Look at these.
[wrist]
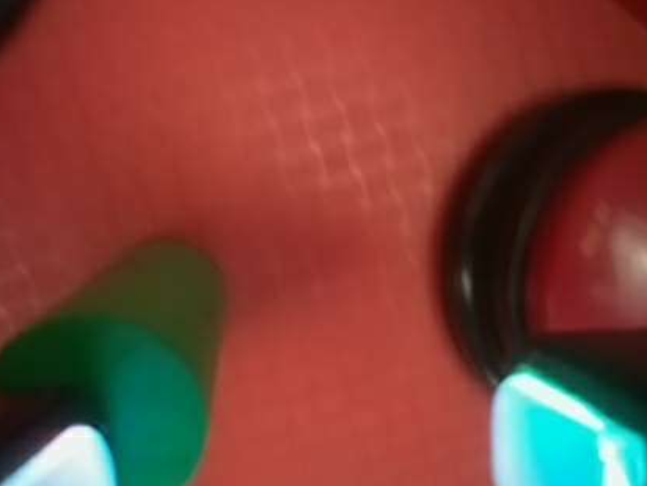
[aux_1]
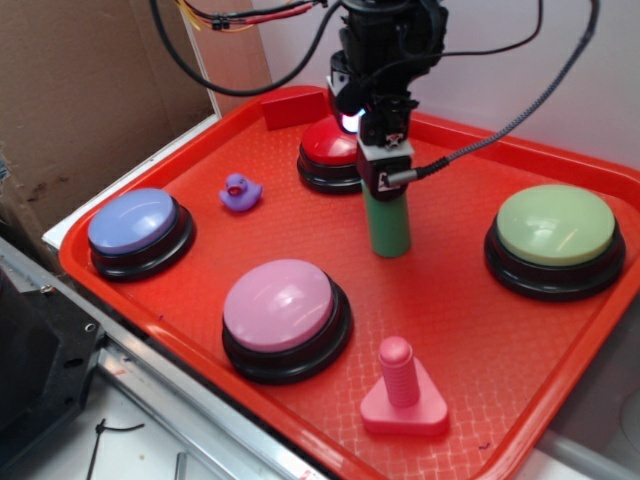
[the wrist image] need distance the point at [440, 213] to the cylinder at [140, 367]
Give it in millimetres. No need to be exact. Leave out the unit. 88
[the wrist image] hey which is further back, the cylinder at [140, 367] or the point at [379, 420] point at [379, 420]
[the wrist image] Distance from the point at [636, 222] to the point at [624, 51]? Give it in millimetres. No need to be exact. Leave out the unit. 60
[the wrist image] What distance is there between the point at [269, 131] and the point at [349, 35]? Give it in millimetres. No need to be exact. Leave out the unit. 29
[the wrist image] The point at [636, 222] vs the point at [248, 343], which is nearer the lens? point at [636, 222]
